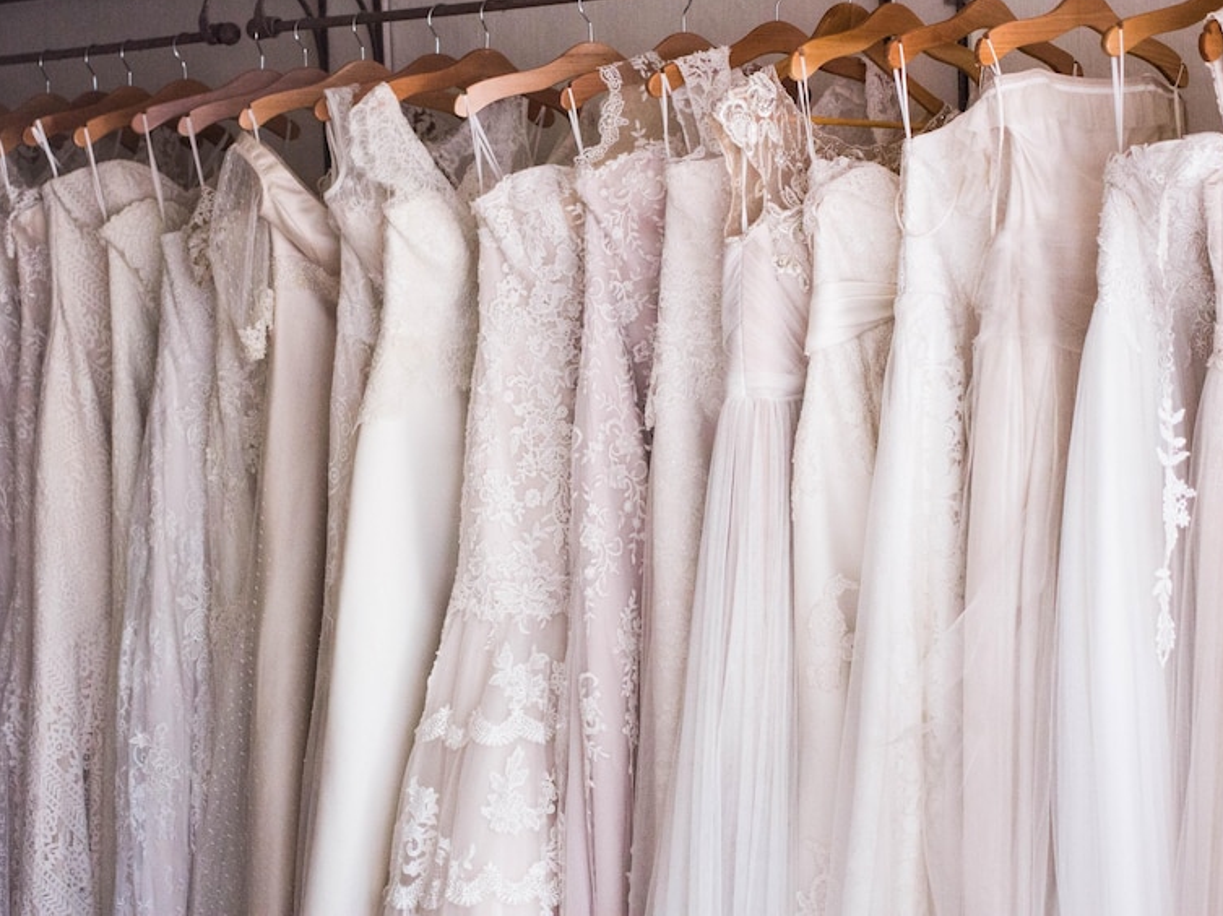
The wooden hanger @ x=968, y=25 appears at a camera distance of two hundred ninety-six centimetres.
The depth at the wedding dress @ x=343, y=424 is three hundred twenty-two centimetres.
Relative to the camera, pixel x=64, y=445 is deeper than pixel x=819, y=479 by fifty-six centimetres.
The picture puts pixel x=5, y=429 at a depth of three hundred fifty-six centimetres.
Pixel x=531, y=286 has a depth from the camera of three hundred twelve centimetres.
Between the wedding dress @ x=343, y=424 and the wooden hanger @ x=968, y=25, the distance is one hundred four centimetres.
